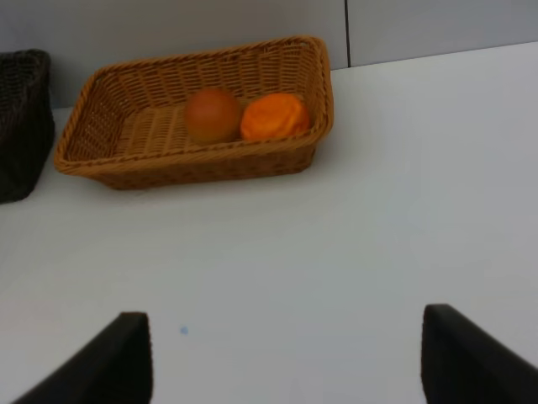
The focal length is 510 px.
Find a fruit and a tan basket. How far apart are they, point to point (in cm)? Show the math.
Fruit: pixel (212, 109), depth: about 55.4 cm
Tan basket: pixel (123, 140), depth: about 62.4 cm
Offset across the image: about 11.9 cm
Depth offset = 62.4 - 55.4 = 7.0 cm
Distance = sqrt(offset across the image^2 + depth offset^2) = sqrt(11.9^2 + 7.0^2) = 13.8 cm
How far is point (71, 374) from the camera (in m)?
0.090
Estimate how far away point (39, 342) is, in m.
0.449
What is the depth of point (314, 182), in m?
0.533
